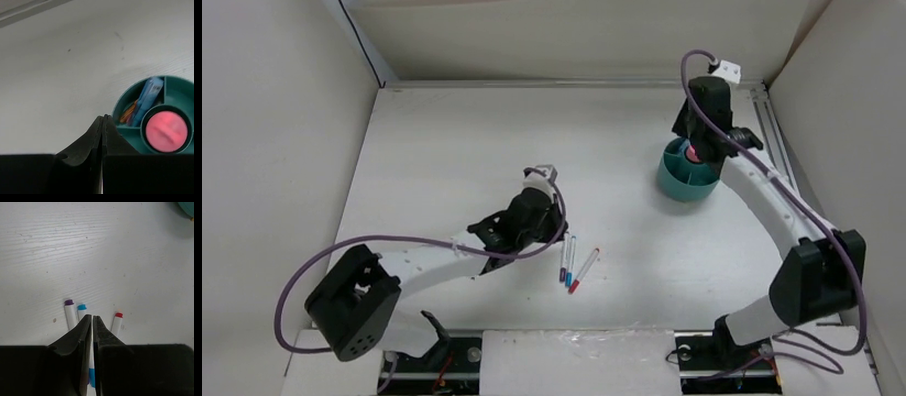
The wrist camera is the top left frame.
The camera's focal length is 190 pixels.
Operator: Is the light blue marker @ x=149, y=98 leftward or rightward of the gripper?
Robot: right
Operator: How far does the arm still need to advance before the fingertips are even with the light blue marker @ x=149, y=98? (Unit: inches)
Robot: 3.5 inches
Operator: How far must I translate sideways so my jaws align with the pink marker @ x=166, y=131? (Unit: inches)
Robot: 2.4 inches to the right
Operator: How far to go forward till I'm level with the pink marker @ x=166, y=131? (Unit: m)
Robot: 0.014 meters
